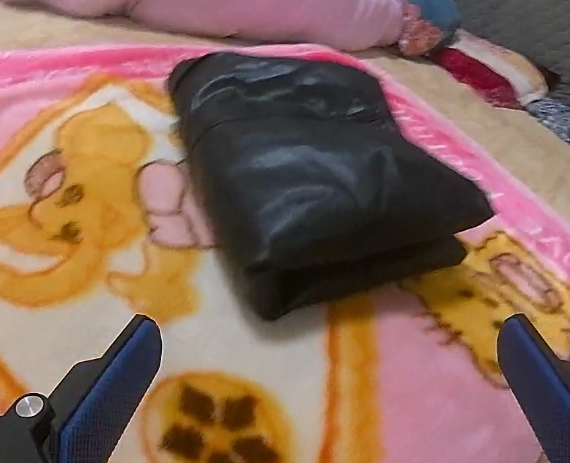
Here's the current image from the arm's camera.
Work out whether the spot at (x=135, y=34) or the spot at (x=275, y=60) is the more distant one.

The spot at (x=135, y=34).

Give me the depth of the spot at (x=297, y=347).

28.9 cm.

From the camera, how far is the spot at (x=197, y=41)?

83.8 cm.

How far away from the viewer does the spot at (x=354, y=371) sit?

27.7 cm.

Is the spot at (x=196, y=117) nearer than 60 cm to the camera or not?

Yes.

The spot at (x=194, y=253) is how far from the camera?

35.0 cm.

